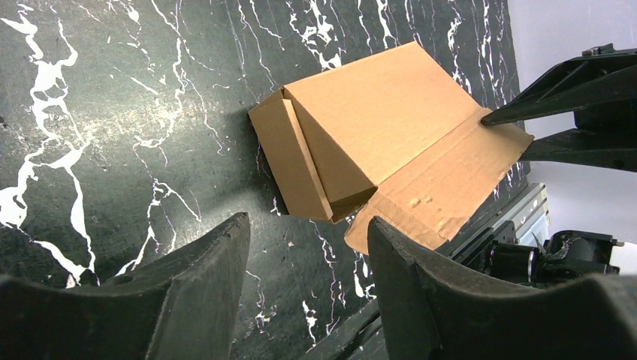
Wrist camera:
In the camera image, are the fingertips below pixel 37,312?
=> no
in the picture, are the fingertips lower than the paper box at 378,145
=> yes
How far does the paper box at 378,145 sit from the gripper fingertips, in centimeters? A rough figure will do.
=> around 9 cm
